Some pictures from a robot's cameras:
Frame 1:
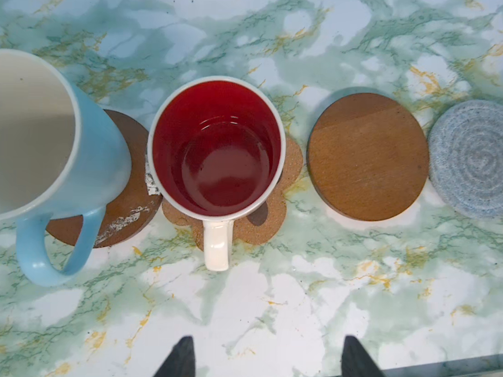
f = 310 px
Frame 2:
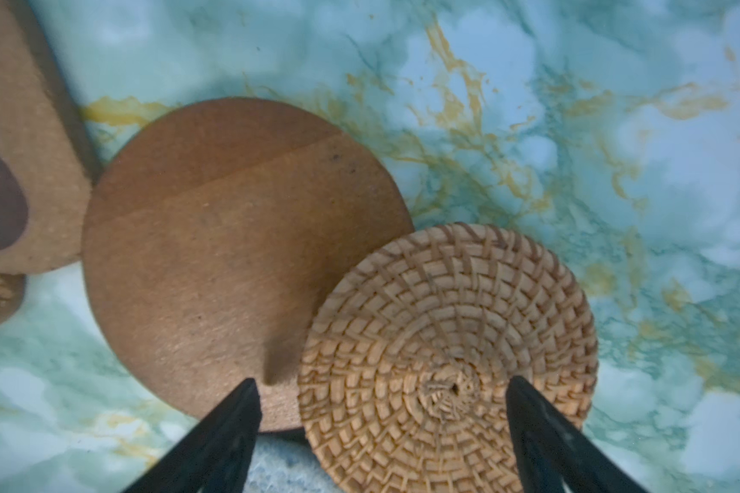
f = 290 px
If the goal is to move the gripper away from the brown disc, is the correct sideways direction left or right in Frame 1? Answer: Left.
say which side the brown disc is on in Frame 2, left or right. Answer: Left.
